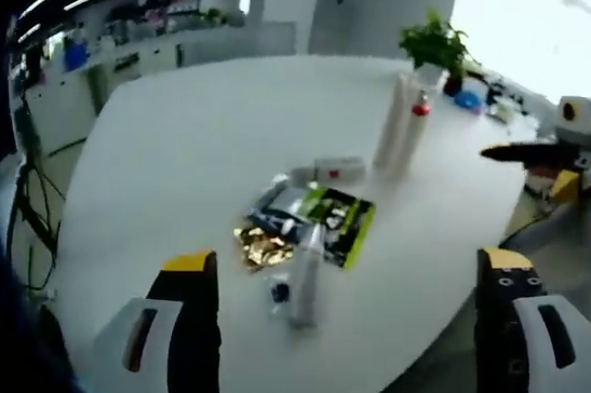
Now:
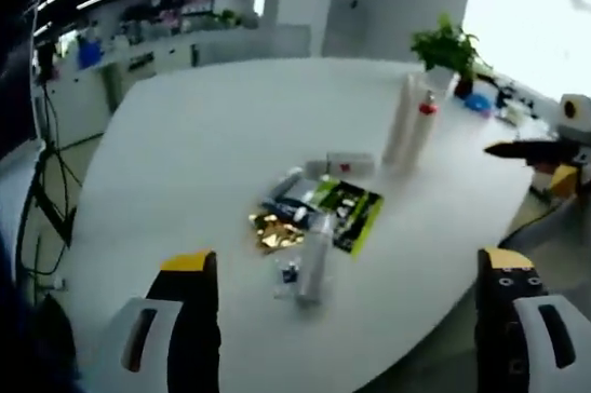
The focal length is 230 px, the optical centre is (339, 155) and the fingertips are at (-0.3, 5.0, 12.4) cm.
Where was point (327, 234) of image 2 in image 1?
[318, 250]
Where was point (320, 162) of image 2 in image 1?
[307, 169]
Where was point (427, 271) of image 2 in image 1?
[425, 281]
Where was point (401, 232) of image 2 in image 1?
[395, 239]
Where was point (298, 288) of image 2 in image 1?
[290, 309]
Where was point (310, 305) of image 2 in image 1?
[303, 326]
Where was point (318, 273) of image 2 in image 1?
[309, 294]
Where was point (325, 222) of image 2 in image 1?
[314, 237]
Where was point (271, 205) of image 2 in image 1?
[257, 217]
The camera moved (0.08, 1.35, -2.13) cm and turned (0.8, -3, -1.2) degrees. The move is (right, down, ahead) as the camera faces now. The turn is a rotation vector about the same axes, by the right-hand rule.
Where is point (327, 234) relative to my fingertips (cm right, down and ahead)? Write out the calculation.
Same point in image 1: (318, 250)
Lens distortion: too large to triangulate
Depth by eye ≈ 24.7 cm
Right of the camera ≈ -1.3 cm
Down from the camera ≈ 8.9 cm
From the fingertips = (right, down, depth) - fingertips = (-1.3, 8.9, 24.7) - (-0.3, 5.0, 12.4) = (-1.0, 3.9, 12.3) cm
Between the fingers? no
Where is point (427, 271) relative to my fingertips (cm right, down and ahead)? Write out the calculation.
Same point in image 1: (425, 281)
Lens distortion: too large to triangulate
Depth by eye ≈ 25.1 cm
Right of the camera ≈ 11.2 cm
Down from the camera ≈ 14.8 cm
From the fingertips = (right, down, depth) - fingertips = (11.2, 14.8, 25.1) - (-0.3, 5.0, 12.4) = (11.5, 9.8, 12.7) cm
Between the fingers? no
